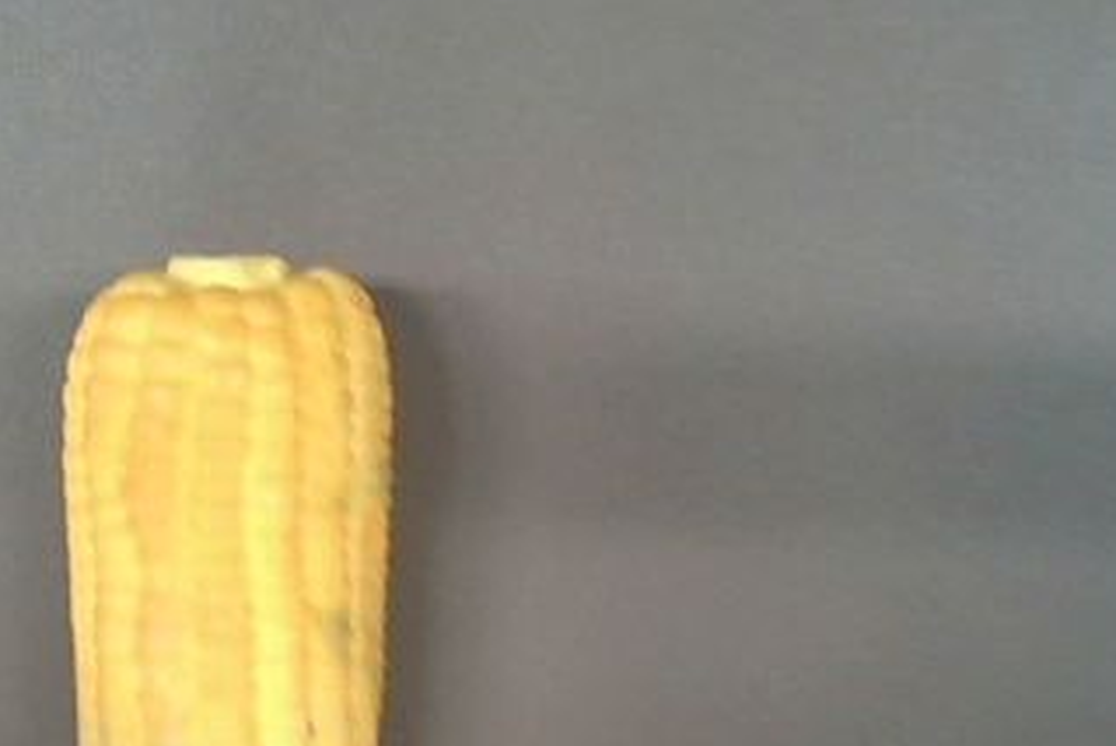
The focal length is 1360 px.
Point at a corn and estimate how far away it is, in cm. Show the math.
Position in the image: (225, 376)
Endpoints: (78, 726), (376, 726)
Span in pixels = 376 - 78 = 298 px
Real span ~ 4.6 cm
Distance from the camera = focal length * real span / span in pixels = 1360 * 4.6 / 298 = 21.0 cm
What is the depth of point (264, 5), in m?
0.220
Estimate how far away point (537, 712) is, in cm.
24.6
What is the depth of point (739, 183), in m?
0.223
